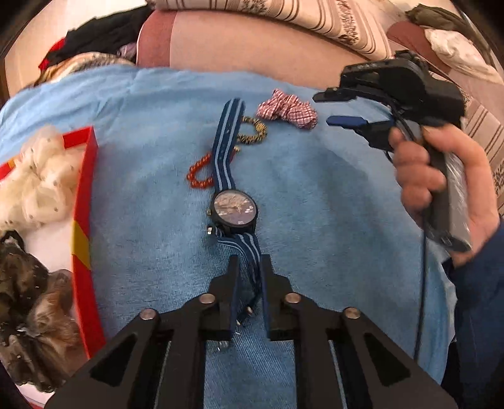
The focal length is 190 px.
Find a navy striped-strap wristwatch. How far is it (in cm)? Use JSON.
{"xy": [233, 210], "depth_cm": 13.4}
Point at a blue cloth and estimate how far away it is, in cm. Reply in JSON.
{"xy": [335, 227], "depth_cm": 17.8}
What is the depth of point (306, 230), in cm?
16.9
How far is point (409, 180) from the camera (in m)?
0.118
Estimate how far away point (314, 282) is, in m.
0.142
